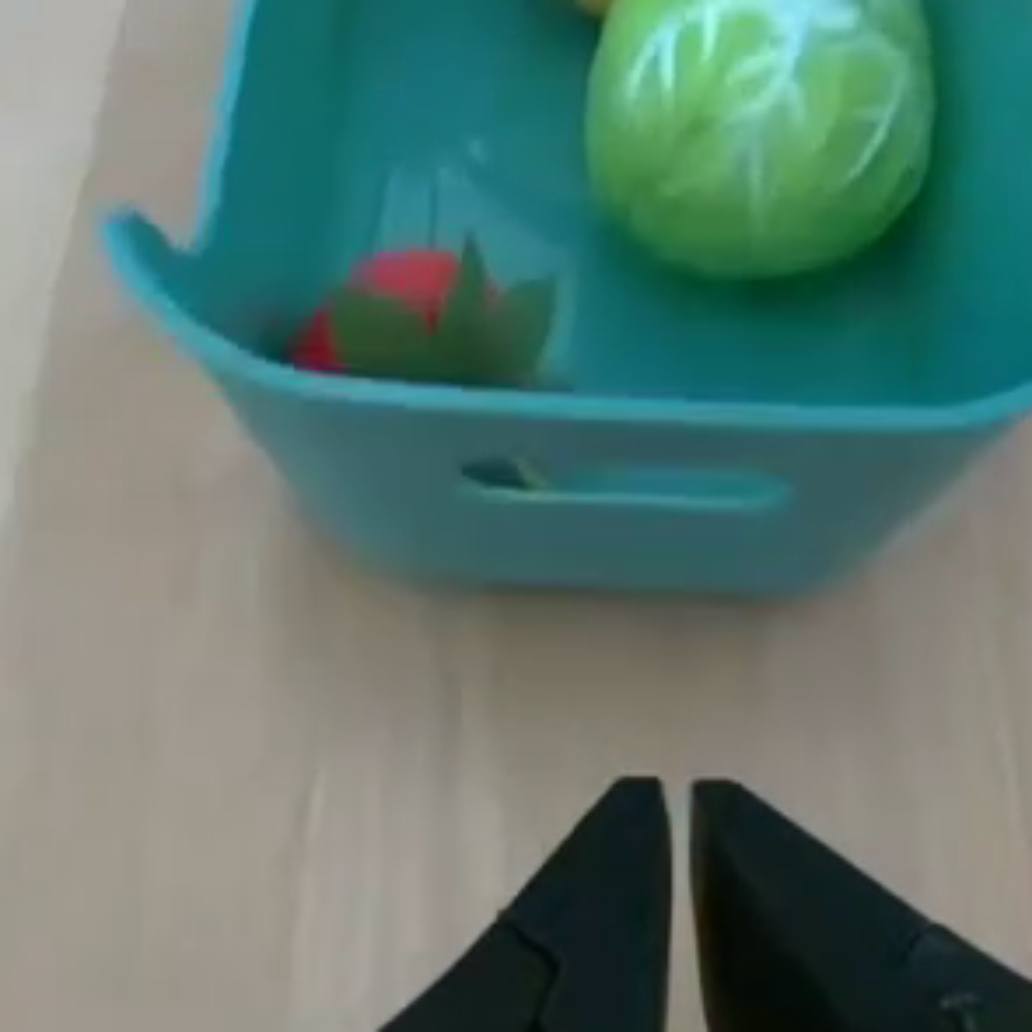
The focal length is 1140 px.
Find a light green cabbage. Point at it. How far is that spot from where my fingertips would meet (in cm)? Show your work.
Where the fingertips would meet: pixel (687, 839), depth ≈ 11.0 cm
Light green cabbage: pixel (764, 106), depth ≈ 13.9 cm
Ahead = object depth - fingertip depth = 13.9 - 11.0 = 2.9 cm
Right of the fingertips ≈ 1.2 cm
Down from the fingertips ≈ -8.5 cm
Total distance = √(ahead² + right² + down²) = √(2.9² + 1.2² + (-8.5)²) = 9.1 cm
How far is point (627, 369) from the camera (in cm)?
16.2
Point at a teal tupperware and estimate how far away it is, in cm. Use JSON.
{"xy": [383, 89], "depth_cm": 18.3}
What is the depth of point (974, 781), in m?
0.147
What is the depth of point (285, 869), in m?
0.139
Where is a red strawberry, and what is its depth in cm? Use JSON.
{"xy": [414, 327], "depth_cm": 14.1}
